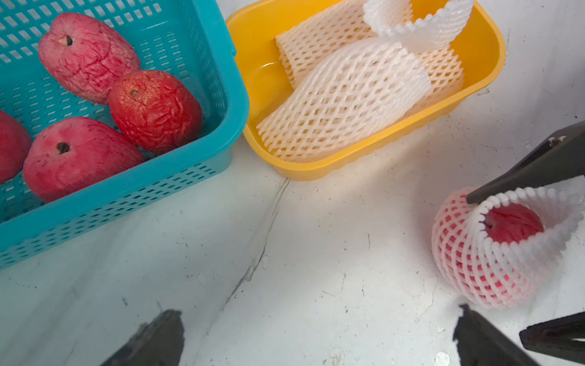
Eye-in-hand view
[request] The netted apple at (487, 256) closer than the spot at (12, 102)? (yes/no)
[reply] yes
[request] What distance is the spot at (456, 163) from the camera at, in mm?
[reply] Somewhere near 261 millimetres.
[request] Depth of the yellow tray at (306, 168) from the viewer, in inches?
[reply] 8.1 inches from the camera.
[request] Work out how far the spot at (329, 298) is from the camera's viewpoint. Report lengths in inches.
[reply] 9.4 inches.
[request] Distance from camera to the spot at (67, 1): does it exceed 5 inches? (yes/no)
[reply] yes
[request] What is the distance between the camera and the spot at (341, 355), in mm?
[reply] That's 227 millimetres.
